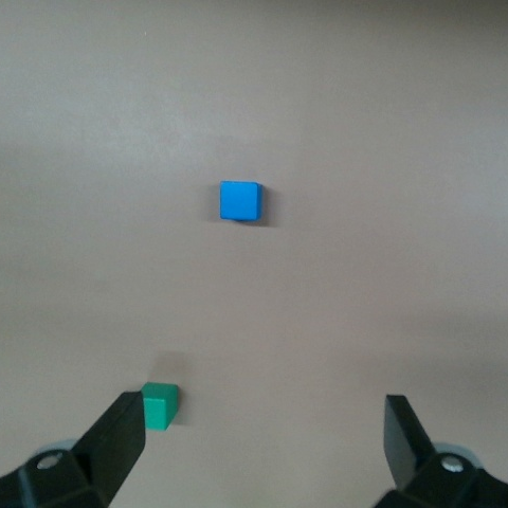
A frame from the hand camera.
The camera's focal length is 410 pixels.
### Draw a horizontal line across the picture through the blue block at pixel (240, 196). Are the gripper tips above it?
no

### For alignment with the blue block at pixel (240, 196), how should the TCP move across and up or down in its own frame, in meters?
left 0.06, up 0.09

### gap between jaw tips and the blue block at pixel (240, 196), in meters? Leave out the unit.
0.41

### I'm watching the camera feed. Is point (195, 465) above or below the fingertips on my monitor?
below

